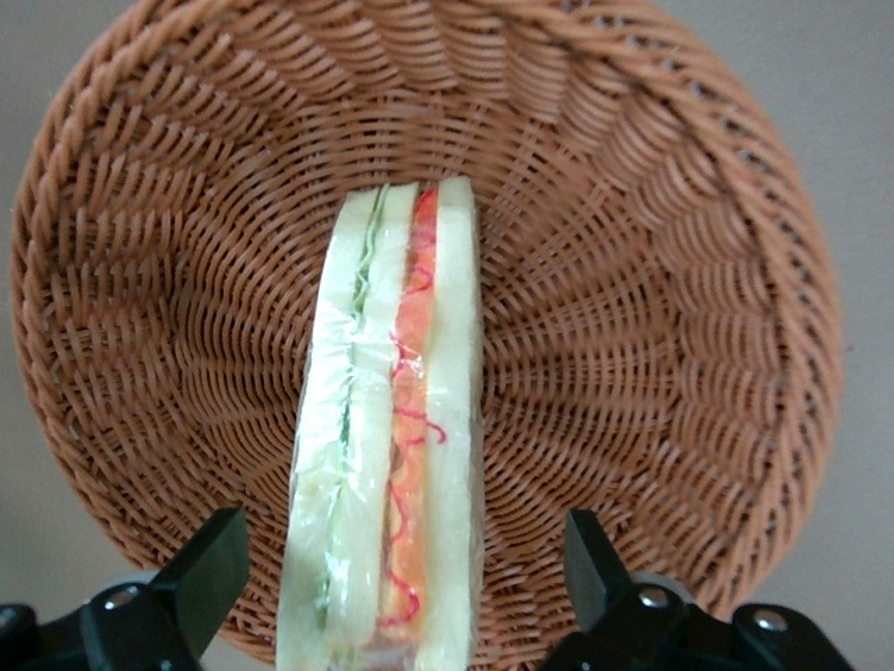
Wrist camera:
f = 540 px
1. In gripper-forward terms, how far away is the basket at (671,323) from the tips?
5.2 centimetres
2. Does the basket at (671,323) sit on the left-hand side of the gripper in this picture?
no
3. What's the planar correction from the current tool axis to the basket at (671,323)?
9.7 centimetres to the right, 5.2 centimetres up
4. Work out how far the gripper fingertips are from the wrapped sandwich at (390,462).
2.7 centimetres
